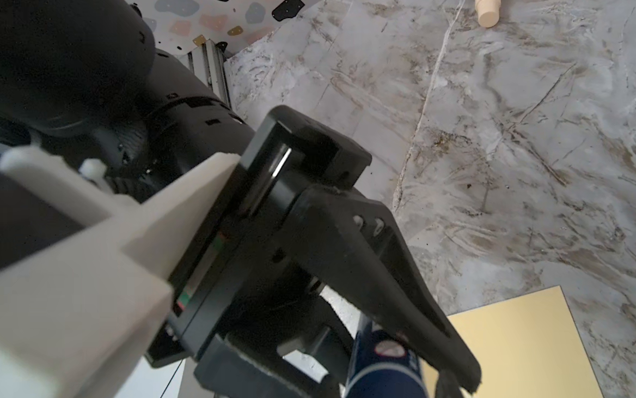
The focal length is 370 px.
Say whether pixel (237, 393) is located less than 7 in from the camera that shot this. yes
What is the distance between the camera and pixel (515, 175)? From the viewpoint of this photo, pixel (515, 175) is 34.5 cm away.
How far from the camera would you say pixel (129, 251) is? The distance from the camera to pixel (129, 251) is 8.5 cm.
